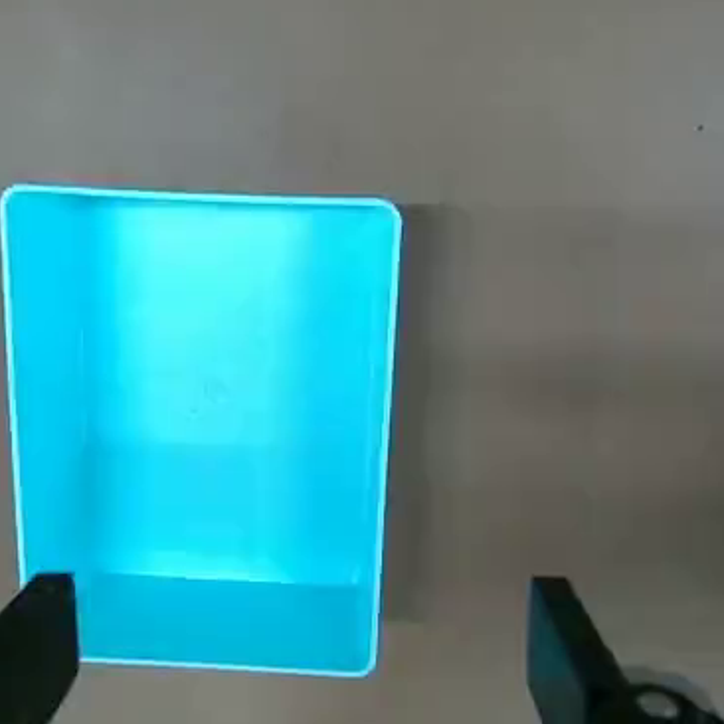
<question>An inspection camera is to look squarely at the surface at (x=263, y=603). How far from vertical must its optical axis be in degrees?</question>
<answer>85</answer>
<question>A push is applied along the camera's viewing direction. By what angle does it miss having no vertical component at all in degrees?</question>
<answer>76</answer>
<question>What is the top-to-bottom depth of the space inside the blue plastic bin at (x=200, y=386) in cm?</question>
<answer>9.6</answer>
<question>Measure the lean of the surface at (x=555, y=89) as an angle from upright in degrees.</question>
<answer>90</answer>
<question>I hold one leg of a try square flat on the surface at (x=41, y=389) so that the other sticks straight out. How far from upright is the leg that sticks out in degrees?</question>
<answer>85</answer>
